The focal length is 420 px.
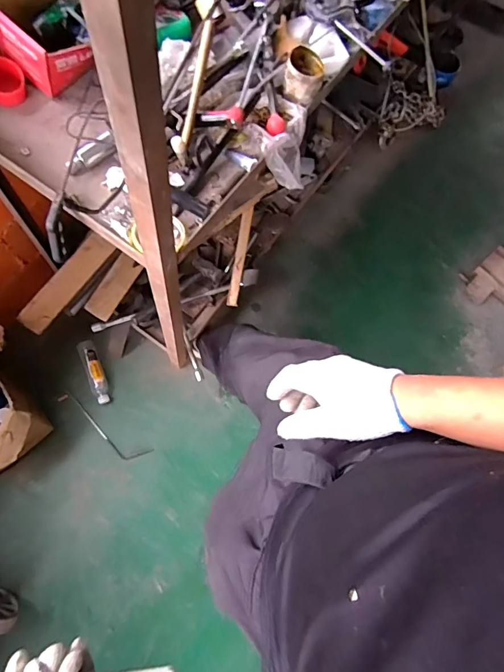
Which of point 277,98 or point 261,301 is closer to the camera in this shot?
point 277,98

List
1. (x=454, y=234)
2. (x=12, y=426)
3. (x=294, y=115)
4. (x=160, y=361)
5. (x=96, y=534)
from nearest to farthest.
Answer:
(x=294, y=115)
(x=12, y=426)
(x=96, y=534)
(x=160, y=361)
(x=454, y=234)

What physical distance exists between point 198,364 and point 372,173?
1.064 meters

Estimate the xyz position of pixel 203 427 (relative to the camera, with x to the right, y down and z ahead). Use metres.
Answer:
(-0.160, 0.301, 1.365)

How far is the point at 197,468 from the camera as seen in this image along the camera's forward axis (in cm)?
132.4

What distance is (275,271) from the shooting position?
57.22 inches

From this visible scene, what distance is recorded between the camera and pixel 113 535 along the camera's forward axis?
47.81 inches

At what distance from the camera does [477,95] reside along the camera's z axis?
72.03 inches

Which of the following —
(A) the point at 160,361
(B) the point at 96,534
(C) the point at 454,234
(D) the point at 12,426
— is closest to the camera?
(D) the point at 12,426

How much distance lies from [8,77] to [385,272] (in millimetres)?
1274

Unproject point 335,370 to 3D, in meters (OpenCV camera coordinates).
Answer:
(0.092, 0.039, 0.460)

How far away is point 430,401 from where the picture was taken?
385 millimetres

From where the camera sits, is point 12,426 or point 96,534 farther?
point 96,534

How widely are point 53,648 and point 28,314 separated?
0.921 m

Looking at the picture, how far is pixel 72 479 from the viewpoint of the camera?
127.6 centimetres

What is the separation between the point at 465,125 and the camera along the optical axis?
6.002ft

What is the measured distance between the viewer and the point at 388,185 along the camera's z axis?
1699 mm

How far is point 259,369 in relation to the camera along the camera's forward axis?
0.807 m

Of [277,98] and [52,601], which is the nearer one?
[277,98]

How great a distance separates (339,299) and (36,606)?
1354mm

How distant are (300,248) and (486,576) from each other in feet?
4.581

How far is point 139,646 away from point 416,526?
1227 millimetres

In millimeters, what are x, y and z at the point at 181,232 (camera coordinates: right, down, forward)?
(-123, -182, 731)
